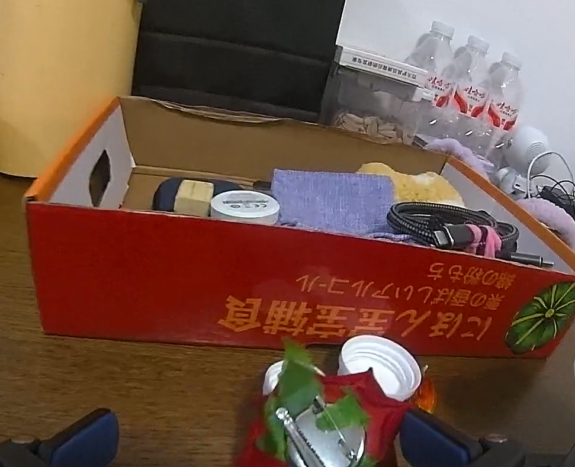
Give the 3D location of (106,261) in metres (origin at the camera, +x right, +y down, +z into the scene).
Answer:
(-0.074, 0.010, 0.171)

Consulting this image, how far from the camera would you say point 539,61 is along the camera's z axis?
60.6cm

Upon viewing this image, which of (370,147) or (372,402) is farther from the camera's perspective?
(370,147)

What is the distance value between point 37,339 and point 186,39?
378 millimetres

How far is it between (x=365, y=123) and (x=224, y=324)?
0.369m

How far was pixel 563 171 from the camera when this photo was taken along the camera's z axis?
69.5 cm

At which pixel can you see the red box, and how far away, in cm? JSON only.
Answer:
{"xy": [293, 292], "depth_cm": 19.6}

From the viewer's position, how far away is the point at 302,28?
0.455 meters

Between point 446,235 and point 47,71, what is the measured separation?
31.3 centimetres

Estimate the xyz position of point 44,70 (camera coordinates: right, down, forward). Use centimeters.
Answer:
(-18.9, -13.8, 30.0)

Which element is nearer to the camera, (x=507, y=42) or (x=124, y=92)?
(x=124, y=92)

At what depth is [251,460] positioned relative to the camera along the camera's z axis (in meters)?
0.138

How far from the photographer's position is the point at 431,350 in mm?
236

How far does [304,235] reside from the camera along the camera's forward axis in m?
0.181

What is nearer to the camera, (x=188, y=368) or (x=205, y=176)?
(x=188, y=368)

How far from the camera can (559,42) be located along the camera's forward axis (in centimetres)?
59.1

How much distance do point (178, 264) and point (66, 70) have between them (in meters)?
0.236

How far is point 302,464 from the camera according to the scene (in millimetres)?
126
